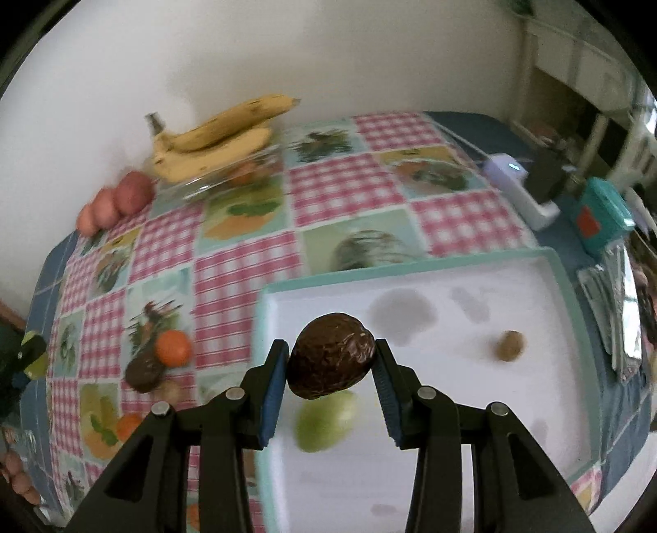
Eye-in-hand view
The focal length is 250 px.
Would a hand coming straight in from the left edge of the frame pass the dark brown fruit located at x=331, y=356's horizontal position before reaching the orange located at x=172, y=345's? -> no
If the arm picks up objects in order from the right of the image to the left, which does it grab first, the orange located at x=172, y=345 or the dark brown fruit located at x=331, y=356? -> the dark brown fruit
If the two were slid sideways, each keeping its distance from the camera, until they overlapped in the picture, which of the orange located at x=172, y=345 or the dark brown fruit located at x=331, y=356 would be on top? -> the dark brown fruit
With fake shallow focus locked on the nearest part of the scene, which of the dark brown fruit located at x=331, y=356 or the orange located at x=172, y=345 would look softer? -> the orange
